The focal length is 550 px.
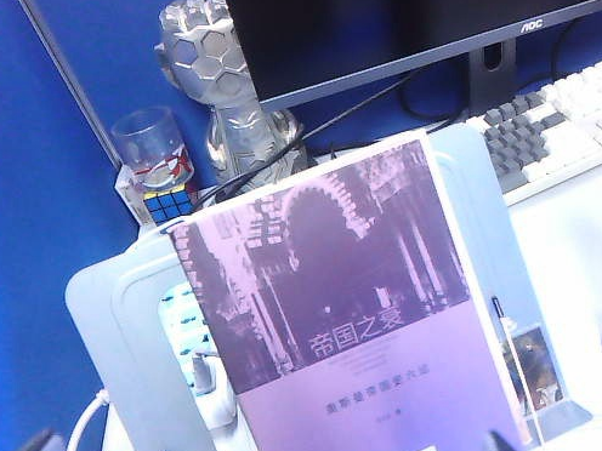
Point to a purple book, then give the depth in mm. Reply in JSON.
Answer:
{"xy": [348, 314], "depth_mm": 311}

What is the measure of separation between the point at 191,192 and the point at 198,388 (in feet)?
1.477

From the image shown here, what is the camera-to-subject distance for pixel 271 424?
0.315m

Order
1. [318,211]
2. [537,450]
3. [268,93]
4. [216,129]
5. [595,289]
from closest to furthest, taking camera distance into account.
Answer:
[318,211] < [537,450] < [595,289] < [268,93] < [216,129]

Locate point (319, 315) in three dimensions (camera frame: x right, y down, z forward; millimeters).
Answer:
(11, 51, 309)

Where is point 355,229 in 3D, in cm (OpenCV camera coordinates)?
(3.0, 0.2, 30.5)

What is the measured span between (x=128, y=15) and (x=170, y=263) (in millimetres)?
475

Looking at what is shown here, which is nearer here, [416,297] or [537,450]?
[416,297]

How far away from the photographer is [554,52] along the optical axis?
2.492 ft

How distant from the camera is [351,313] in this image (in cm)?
31.1

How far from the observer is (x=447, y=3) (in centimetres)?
57.5

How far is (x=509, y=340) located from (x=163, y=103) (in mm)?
551

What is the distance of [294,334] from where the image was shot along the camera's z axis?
0.309 meters

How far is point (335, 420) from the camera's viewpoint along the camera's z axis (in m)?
0.320

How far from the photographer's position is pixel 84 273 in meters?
0.324

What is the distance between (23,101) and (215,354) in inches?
16.27

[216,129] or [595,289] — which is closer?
[595,289]

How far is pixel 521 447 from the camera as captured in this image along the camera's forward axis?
1.104 ft
